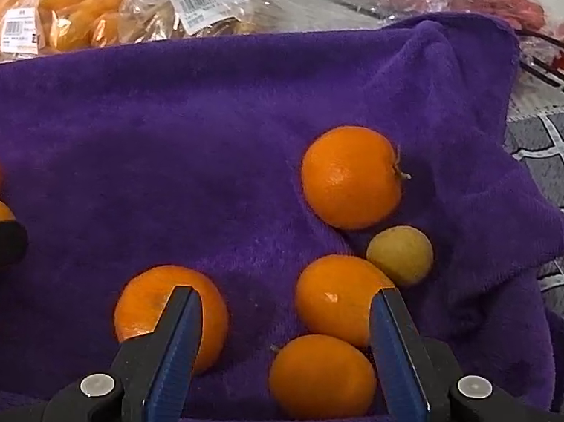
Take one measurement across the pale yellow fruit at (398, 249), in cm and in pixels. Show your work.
Actual size ≈ 2.4 cm
Opposite edges: (379, 233), (428, 274)
Size in the image = √((428 − 379)² + (274 − 233)²) = 64 px
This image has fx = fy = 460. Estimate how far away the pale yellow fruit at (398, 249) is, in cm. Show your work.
Depth = focal length × actual size / size in the image = 460 × 2.4 / 64 = 17.2 cm
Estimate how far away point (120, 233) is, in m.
0.197
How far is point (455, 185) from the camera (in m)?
0.184
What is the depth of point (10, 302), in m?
0.173
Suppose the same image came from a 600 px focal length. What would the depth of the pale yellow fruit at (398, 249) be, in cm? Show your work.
Depth = focal length × actual size / size in the image = 600 × 2.4 / 64 = 22.5 cm
